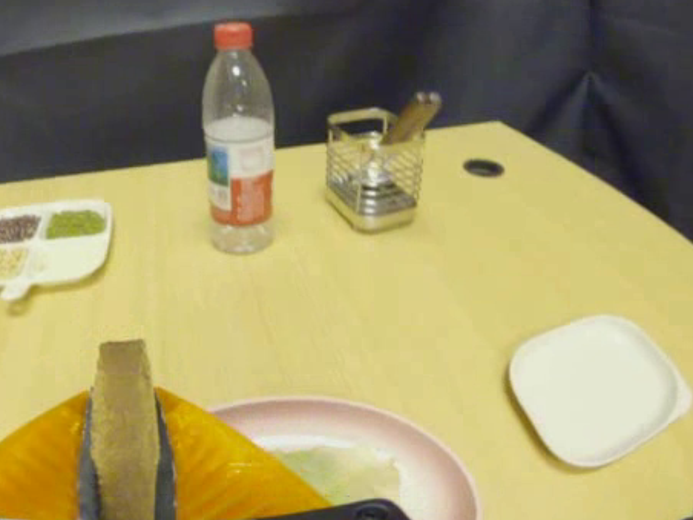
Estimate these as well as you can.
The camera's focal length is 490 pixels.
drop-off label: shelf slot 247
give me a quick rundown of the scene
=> A light wood-look table in front of dark fabric, with a plastic bottle, a wire basket holding utensils, a divided tray with small portions of grains or beans, and a white dish. A pink-rimmed plate with something pale green on it sits at the bottom, partly hidden by the orange and black gripper.
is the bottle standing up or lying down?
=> standing up
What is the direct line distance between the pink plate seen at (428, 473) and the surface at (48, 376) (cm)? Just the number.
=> 27.5
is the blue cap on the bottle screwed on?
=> cap is red, not blue; it's on
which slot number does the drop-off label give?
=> The label says shelf slot 247.
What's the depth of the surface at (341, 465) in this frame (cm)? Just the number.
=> 27.0
